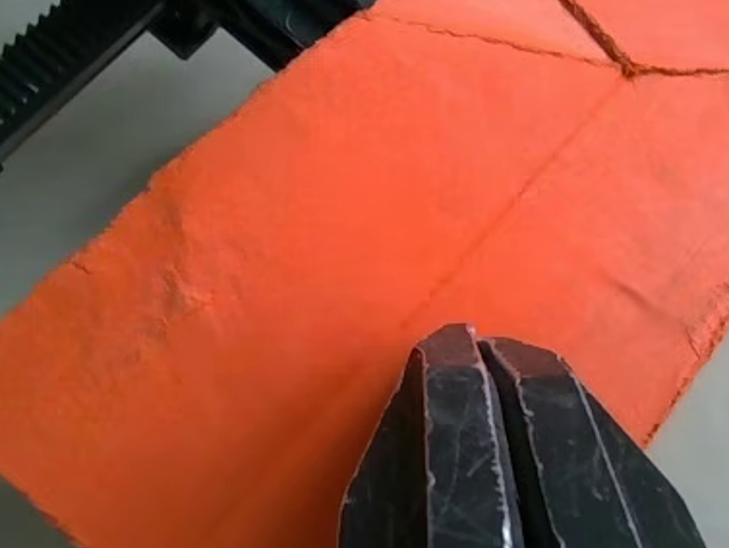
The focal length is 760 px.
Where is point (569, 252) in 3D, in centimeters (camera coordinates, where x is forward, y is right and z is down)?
(11.8, 3.2, -0.3)

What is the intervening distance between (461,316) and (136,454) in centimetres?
4.9

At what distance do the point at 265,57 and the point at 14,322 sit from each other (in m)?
0.061

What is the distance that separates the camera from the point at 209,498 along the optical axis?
9.7 cm

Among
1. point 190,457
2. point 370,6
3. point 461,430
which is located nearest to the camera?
point 461,430

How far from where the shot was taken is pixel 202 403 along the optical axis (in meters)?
0.102

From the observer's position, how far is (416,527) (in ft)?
0.203

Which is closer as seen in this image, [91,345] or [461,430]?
[461,430]

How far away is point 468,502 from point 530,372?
2.2cm

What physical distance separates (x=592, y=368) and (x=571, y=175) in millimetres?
33

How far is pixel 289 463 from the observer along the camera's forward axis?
100 mm

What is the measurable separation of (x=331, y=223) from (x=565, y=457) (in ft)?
0.187

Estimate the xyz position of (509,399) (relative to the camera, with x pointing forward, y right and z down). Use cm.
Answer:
(7.6, 1.5, 1.3)

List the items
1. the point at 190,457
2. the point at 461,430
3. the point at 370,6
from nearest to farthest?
1. the point at 461,430
2. the point at 190,457
3. the point at 370,6

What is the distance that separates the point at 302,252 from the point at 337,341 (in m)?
0.014

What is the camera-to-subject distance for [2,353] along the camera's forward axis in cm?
9.8

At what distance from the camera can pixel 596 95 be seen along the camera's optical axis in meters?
0.128

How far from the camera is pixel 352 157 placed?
0.383 feet

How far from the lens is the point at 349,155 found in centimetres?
11.6

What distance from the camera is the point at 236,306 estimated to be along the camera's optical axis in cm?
10.6

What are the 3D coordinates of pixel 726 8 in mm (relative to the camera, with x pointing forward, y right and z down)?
(139, 70, -51)

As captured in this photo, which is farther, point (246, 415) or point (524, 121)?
point (524, 121)

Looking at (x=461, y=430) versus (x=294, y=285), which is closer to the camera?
(x=461, y=430)
